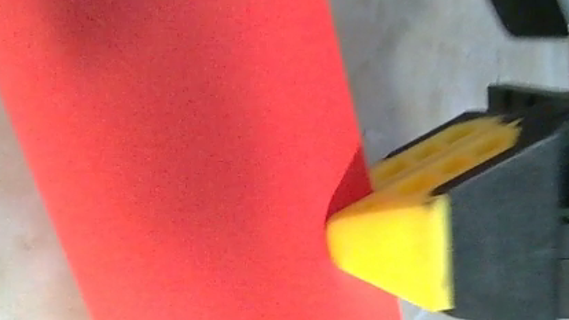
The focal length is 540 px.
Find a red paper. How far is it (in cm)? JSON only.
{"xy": [157, 37], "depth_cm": 13.0}
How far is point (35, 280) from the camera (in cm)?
13.1
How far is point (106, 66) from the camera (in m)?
0.126
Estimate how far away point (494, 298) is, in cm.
14.6
